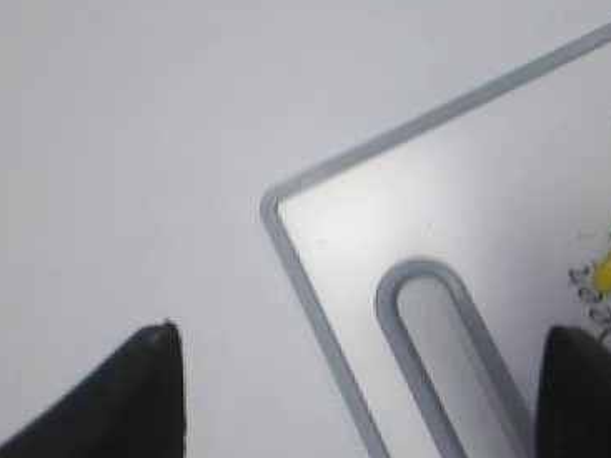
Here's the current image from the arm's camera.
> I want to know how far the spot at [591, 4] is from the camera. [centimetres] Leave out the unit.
34.6
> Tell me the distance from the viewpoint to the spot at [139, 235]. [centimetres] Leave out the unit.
38.2
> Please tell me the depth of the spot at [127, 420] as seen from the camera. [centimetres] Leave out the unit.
9.7
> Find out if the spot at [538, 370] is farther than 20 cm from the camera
Yes.
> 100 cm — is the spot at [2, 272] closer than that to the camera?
Yes.
